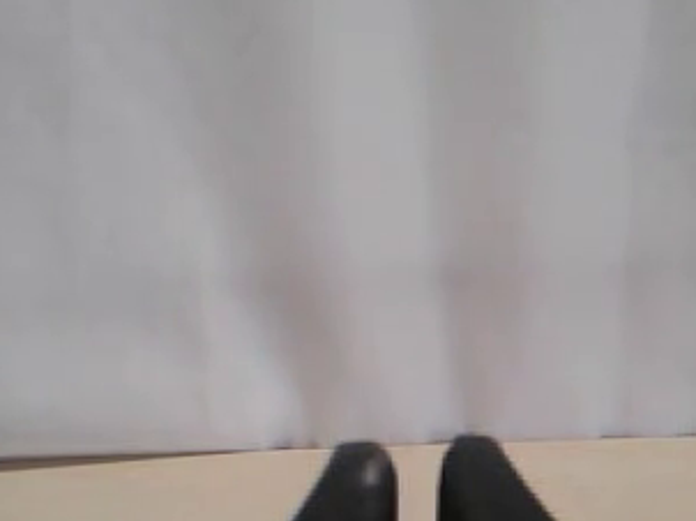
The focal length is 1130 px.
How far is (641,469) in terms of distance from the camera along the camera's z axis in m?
0.677

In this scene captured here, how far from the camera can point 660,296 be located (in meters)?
0.691

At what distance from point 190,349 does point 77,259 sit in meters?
0.086

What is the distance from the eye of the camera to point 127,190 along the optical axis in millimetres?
659

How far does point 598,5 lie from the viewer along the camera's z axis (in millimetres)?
635

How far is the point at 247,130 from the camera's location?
0.651 meters

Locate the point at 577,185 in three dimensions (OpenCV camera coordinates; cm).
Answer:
(13.5, -4.4, 66.7)

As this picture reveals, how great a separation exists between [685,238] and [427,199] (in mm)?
159

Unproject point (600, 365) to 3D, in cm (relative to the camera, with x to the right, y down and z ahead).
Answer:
(15.8, 6.6, 70.6)

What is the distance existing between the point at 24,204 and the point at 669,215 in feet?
1.241

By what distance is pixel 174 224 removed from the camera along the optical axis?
667 mm

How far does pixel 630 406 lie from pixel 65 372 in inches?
13.83

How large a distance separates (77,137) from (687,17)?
1.154ft

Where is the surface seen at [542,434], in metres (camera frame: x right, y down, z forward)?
(0.124, 0.111, 0.721)

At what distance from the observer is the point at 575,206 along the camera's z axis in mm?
671

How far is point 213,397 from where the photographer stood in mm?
701

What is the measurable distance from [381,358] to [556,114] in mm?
182

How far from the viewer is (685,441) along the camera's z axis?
710 mm
